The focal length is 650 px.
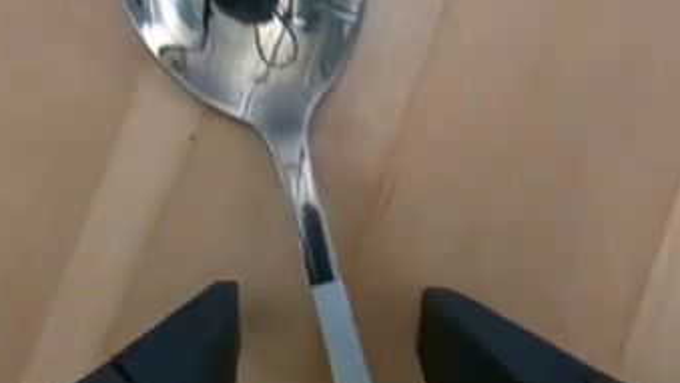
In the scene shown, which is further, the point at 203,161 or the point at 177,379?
the point at 203,161

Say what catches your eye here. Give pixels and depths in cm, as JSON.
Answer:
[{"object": "spoon", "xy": [265, 27], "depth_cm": 10.6}]

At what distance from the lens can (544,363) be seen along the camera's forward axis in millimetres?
78

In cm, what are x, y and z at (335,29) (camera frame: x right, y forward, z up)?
(-0.1, 10.7, 2.6)

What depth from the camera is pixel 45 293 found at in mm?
108

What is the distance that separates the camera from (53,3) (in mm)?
111

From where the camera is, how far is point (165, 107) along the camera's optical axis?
111mm

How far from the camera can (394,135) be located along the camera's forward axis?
0.11 meters

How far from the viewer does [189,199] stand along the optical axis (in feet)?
0.36

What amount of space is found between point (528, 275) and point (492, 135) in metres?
0.02

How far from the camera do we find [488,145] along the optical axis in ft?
0.37

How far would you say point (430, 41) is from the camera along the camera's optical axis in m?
0.11

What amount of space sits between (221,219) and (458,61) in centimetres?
4.9

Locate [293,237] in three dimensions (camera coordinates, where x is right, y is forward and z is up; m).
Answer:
(-0.008, 0.111, -0.008)

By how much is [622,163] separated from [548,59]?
2.1 cm

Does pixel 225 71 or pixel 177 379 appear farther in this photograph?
pixel 225 71

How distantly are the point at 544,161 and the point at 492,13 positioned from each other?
0.03 m
